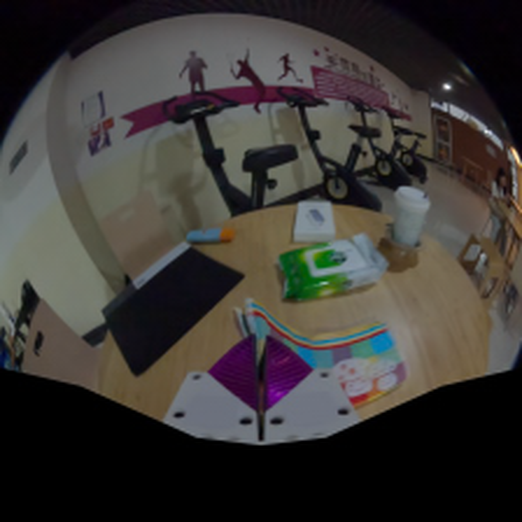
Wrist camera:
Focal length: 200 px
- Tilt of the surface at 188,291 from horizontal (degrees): 3
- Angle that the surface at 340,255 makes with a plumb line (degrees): 86
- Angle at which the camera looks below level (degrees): 39
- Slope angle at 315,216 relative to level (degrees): 3
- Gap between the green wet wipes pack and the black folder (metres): 0.082
